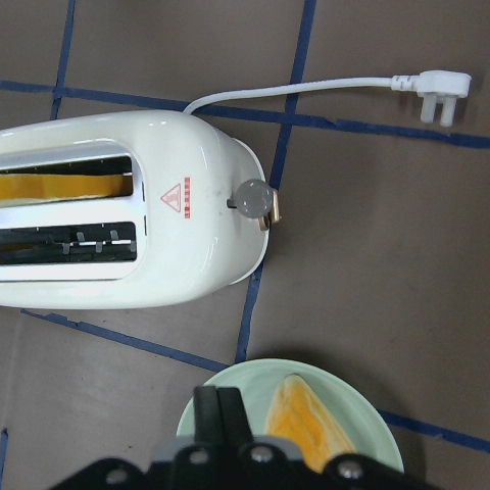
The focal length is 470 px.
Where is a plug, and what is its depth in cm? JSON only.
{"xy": [437, 86], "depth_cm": 36.2}
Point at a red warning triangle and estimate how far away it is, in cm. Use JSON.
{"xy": [172, 198], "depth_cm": 29.2}
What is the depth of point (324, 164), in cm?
41.4
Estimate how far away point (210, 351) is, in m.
0.457
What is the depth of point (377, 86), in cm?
39.4
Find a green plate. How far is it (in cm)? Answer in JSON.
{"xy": [257, 378], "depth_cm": 43.1}
